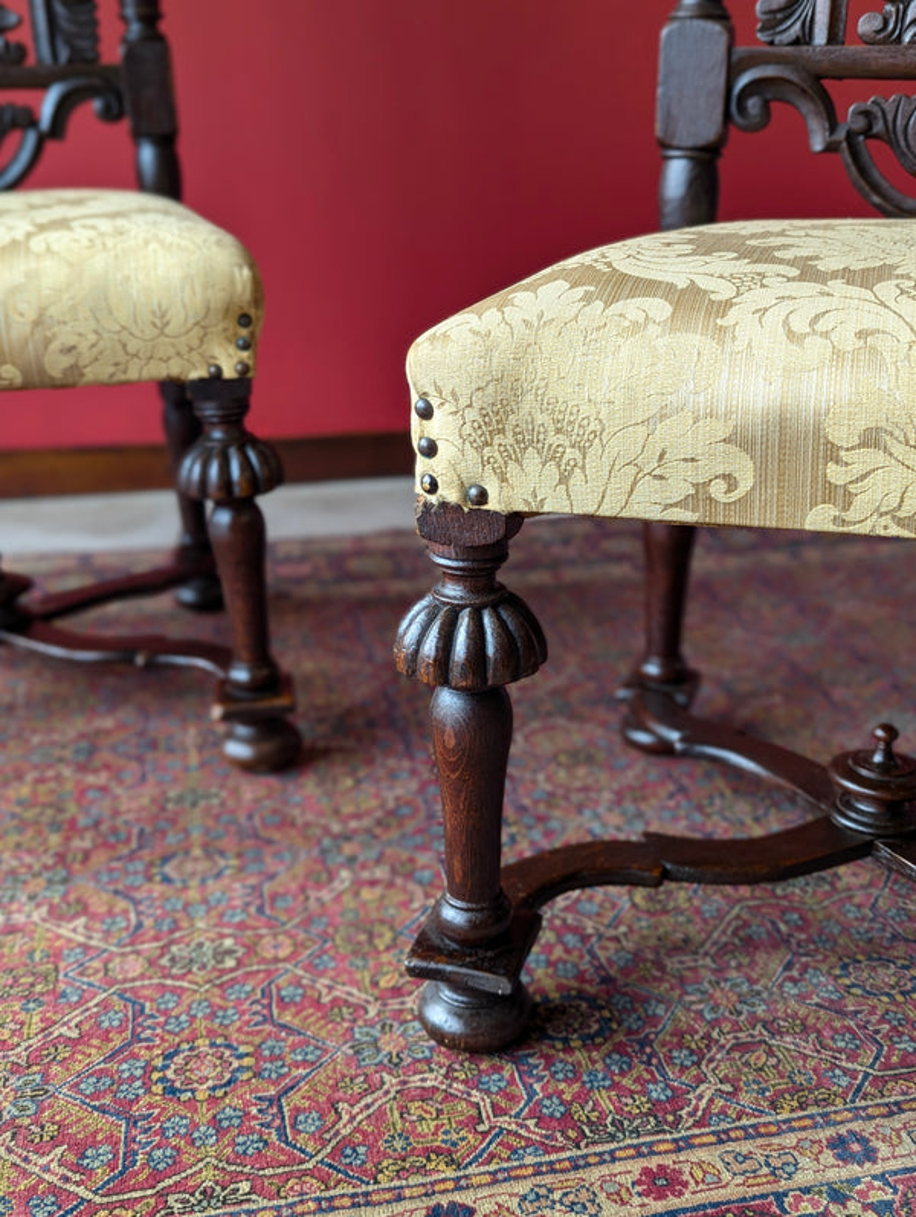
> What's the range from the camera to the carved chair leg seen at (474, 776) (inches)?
53.1 inches.
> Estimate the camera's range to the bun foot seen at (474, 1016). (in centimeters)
140.1 centimeters.
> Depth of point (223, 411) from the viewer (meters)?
1.662 meters.
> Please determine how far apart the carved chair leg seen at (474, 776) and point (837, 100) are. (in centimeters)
60.8 centimeters.
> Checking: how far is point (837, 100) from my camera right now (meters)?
1.535 meters.
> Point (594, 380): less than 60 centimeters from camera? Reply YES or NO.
NO.
